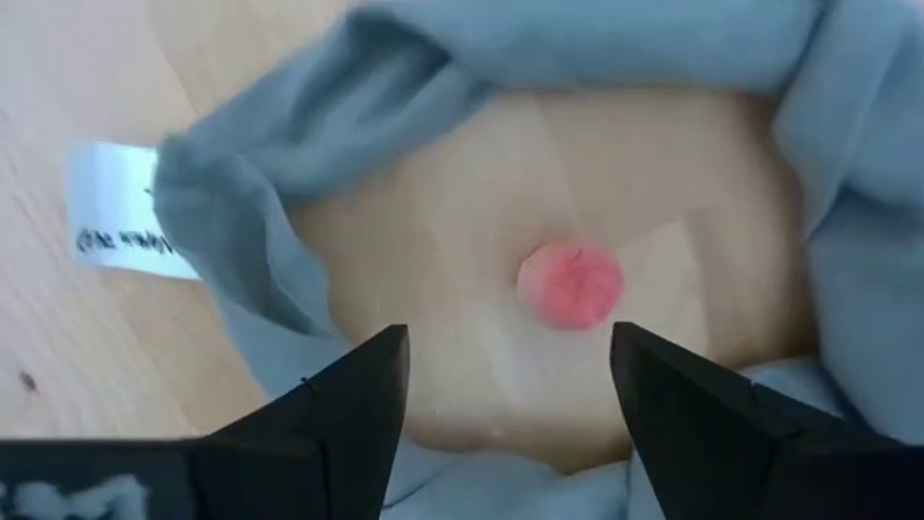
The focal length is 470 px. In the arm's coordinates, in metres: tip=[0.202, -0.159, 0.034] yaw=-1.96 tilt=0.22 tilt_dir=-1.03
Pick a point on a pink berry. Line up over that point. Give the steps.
Pink berry: pixel (571, 285)
Spot straight below the gripper: (475, 293)
Error right in the image: about 0.026 m
Error up in the image: about 0.005 m
Image right, in the arm's axes = (cos(yaw), sin(yaw)) = (cos(-1.96), sin(-1.96)) = (-0.379, -0.925)
Image up, in the arm's axes = (-sin(yaw), cos(yaw)) = (0.925, -0.379)
Move = error right * image right + error up * image up = 0.026 * (-0.379, -0.925) + 0.005 * (0.925, -0.379) = (-0.005, -0.026) m
Target = tip + move = (0.202, -0.159) + (-0.005, -0.026) = (0.197, -0.185) m
Length of the move = sqrt((-0.005)^2 + (-0.026)^2) = 0.026 m
Lined up already (within 0.02 m)? 0.026 >= 0.02, so no
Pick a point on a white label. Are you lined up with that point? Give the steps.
White label: pixel (123, 231)
Spot straight below the gripper: (475, 293)
Error right in the image: about -0.104 m
Error up in the image: about 0.022 m
Image right, in the arm's axes = (cos(yaw), sin(yaw)) = (cos(-1.96), sin(-1.96)) = (-0.379, -0.925)
Image up, in the arm's axes = (-sin(yaw), cos(yaw)) = (0.925, -0.379)
Move = error right * image right + error up * image up = -0.104 * (-0.379, -0.925) + 0.022 * (0.925, -0.379) = (0.060, 0.088) m
Target = tip + move = (0.202, -0.159) + (0.060, 0.088) = (0.262, -0.071) m
Length of the move = sqrt(0.060^2 + 0.088^2) = 0.107 m
Lined up (within 0.02 m)? 0.107 >= 0.02, so no
